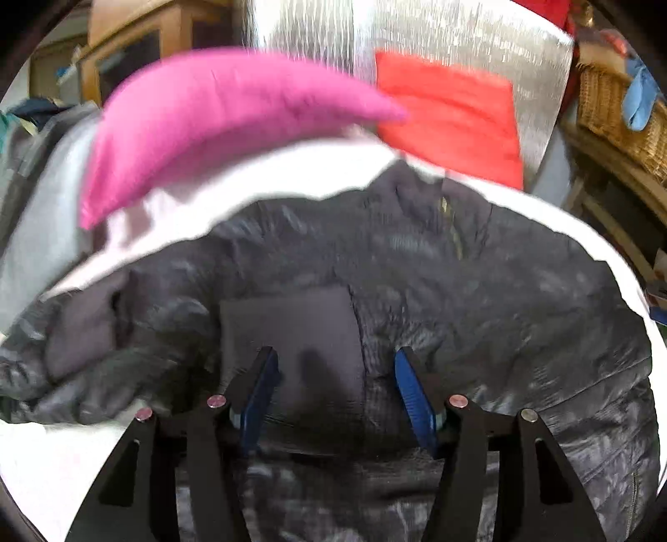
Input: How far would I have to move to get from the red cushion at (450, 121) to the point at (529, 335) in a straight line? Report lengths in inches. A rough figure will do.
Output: 19
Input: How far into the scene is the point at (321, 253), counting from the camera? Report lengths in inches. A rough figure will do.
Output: 7
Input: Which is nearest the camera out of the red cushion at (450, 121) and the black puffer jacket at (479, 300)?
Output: black puffer jacket
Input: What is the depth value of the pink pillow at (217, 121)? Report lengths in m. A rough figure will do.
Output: 0.20
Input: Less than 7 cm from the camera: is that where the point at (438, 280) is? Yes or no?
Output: no
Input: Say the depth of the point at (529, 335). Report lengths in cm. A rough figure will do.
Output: 13
